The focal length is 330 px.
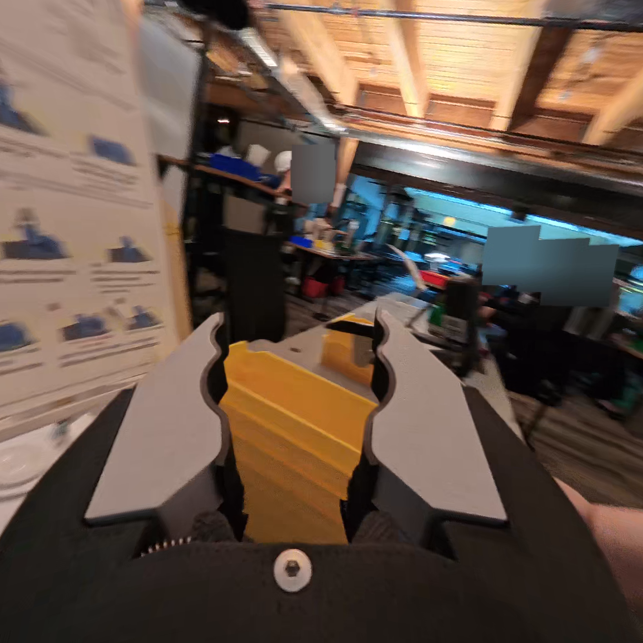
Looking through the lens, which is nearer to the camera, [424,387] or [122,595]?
[122,595]

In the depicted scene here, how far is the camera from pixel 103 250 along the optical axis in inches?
12.71

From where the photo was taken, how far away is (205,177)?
241.0cm

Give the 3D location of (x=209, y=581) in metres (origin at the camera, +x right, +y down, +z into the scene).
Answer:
(-0.017, 0.039, 0.046)

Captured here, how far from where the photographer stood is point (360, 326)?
0.43 metres

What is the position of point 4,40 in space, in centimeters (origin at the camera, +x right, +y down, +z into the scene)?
(-24.7, -21.7, 25.7)

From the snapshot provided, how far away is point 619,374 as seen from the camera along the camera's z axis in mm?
3773

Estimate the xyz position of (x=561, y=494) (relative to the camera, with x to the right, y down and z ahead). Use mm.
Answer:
(47, 34, 65)

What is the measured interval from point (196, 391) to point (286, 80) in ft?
18.13

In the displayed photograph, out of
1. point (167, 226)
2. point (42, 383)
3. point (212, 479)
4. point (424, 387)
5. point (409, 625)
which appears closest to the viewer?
point (409, 625)

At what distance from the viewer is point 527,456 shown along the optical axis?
0.239 feet

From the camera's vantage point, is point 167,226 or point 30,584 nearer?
point 30,584

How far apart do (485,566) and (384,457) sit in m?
0.02

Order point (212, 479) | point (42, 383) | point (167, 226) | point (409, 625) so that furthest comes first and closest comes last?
point (167, 226)
point (42, 383)
point (212, 479)
point (409, 625)

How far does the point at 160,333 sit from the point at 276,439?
195 millimetres

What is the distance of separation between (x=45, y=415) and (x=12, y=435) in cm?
2.5

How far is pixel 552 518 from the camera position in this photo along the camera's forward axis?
2.39 inches

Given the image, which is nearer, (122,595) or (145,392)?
(122,595)

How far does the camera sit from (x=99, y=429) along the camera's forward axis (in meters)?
0.07

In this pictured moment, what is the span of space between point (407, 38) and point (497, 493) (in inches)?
198.79

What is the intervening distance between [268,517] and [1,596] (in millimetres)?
335

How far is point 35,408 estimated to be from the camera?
257 millimetres

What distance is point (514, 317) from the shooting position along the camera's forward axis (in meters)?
2.11
